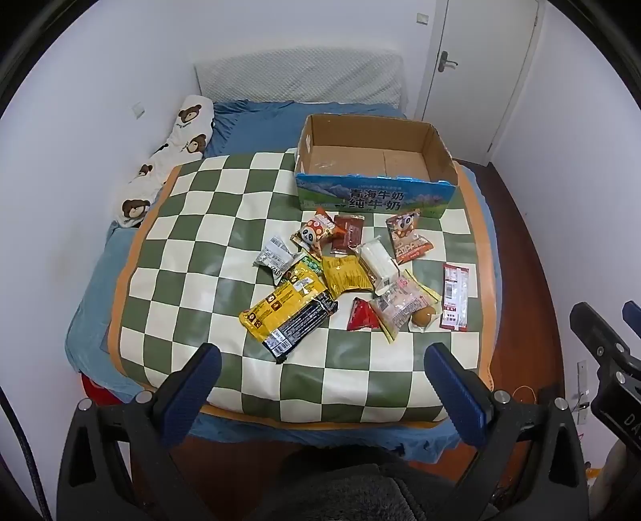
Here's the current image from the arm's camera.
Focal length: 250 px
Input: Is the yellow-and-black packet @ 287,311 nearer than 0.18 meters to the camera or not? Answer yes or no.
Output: No.
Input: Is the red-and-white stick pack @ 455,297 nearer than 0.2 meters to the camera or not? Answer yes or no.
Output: No.
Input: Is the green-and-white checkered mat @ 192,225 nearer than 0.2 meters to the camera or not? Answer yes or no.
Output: No.
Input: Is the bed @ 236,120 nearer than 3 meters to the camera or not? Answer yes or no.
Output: Yes.
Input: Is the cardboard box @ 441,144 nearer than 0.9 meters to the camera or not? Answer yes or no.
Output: Yes.
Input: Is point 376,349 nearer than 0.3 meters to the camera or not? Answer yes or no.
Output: No.
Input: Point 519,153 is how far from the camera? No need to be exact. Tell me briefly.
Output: About 1.47 meters.
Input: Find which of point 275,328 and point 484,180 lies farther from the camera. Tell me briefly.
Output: It would be point 484,180.
